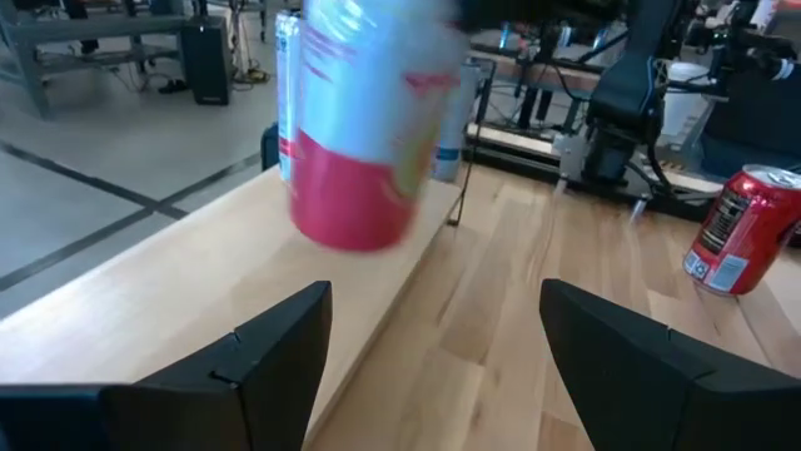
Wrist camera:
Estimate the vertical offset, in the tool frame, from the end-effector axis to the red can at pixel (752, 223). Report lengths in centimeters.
Down 7cm
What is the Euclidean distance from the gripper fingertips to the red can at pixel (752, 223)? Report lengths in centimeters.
41cm
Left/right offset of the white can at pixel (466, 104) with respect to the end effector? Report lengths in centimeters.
Right 7cm
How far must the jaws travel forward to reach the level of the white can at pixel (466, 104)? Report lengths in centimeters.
44cm
